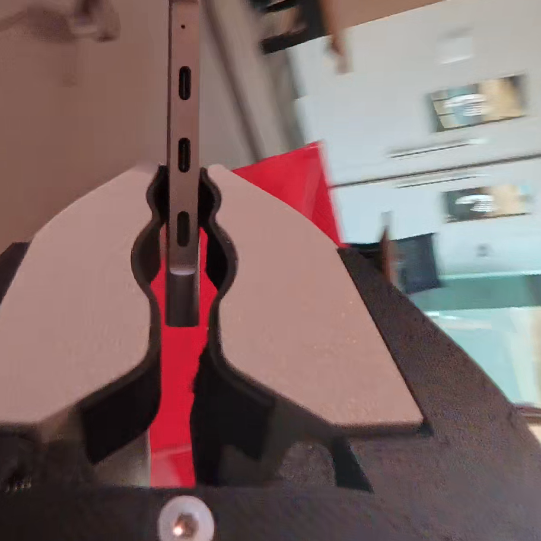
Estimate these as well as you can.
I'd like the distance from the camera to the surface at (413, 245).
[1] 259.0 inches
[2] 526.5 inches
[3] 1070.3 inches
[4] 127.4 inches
4
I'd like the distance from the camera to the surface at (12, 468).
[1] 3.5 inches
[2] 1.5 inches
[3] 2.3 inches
3
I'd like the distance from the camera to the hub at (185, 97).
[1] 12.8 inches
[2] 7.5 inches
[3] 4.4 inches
3
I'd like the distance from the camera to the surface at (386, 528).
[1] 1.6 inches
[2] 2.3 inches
2
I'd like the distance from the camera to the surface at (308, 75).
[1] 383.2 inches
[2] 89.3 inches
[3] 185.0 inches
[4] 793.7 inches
3
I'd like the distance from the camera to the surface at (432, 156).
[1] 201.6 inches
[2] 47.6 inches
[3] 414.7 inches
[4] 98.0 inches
1
